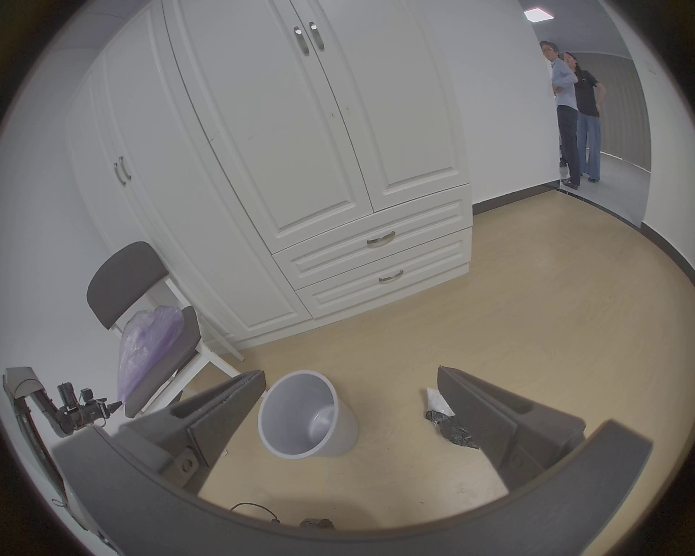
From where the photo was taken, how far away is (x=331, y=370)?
0.71 metres

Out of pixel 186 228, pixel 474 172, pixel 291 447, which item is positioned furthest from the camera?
pixel 474 172

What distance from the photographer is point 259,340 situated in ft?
3.09

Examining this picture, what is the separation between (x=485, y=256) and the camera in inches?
34.79

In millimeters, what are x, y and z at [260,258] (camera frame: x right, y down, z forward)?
(-327, -76, 669)

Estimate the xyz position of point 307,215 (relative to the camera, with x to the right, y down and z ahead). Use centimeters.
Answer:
(-13.2, -21.0, 60.4)

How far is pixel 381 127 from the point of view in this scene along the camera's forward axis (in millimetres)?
469

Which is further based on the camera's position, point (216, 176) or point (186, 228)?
point (186, 228)

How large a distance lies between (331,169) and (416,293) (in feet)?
2.15

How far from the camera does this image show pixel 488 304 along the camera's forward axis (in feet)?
2.21

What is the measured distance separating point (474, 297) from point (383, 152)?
0.69 m

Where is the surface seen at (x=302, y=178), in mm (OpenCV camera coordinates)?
(-139, -312, 534)

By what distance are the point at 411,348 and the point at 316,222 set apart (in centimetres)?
57.8

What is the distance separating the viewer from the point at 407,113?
1.465 feet

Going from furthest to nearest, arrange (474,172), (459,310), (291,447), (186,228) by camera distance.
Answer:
(474,172)
(459,310)
(186,228)
(291,447)

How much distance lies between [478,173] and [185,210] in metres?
1.70

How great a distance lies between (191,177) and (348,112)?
21.26 inches

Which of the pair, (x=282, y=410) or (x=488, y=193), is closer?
(x=282, y=410)

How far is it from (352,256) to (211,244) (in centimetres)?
54.1

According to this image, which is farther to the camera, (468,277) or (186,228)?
(468,277)

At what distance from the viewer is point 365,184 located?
567 millimetres

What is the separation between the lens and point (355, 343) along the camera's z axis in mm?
785

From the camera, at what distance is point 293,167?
51.2 centimetres
